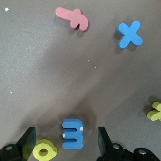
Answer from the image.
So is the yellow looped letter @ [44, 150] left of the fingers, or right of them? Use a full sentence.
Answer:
Compared with the jaws, the yellow looped letter @ [44, 150] is off to the left.
